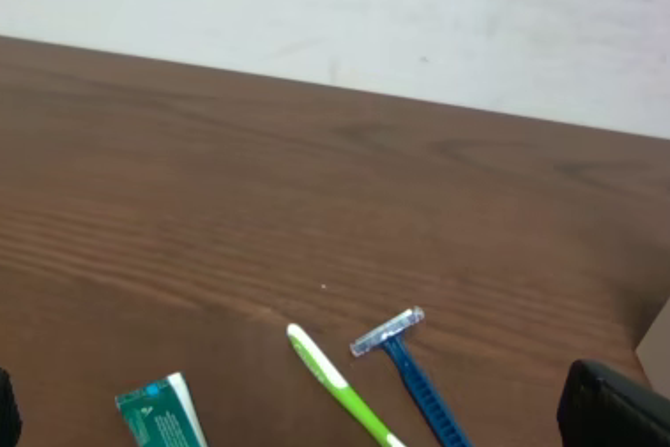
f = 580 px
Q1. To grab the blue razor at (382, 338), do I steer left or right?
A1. That's right.

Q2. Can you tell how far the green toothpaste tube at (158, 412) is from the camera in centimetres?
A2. It's 26.3 cm away.

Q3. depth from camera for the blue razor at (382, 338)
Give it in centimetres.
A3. Approximately 31.7 cm.

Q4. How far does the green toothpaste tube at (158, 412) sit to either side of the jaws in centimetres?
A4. It's 5.3 cm left.

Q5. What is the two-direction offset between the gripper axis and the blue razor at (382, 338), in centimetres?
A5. In the gripper's own frame, pointing the fingers straight at the blue razor at (382, 338) calls for a shift of 6.0 cm right and 14.1 cm down.

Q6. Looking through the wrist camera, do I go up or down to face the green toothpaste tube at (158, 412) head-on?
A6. It has to go down to point at the green toothpaste tube at (158, 412).

